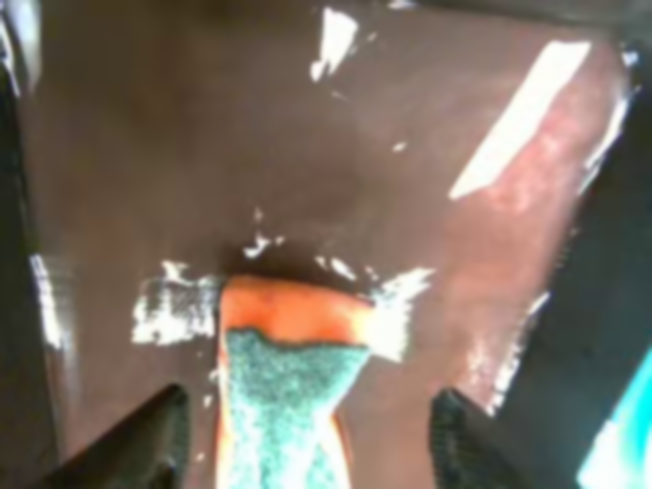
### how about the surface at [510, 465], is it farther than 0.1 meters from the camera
No.

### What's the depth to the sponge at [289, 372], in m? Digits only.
0.129

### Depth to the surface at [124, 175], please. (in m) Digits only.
0.131

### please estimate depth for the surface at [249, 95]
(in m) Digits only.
0.125

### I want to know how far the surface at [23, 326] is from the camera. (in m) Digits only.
0.141

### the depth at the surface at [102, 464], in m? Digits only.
0.060

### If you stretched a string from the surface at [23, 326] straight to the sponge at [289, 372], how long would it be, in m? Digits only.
0.088

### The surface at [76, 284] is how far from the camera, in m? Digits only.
0.145

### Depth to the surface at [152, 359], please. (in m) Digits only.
0.160

